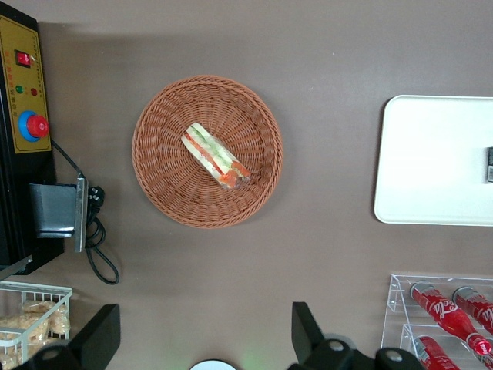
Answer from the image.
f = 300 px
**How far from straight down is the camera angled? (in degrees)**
About 9°.

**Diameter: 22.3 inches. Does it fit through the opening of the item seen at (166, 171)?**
No.

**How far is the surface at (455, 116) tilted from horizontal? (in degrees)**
About 0°.

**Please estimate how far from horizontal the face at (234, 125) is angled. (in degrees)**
About 1°.

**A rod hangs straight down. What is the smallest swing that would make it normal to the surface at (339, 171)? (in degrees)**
About 0°.

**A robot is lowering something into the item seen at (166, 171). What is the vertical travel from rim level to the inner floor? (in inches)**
About 1.6 inches.

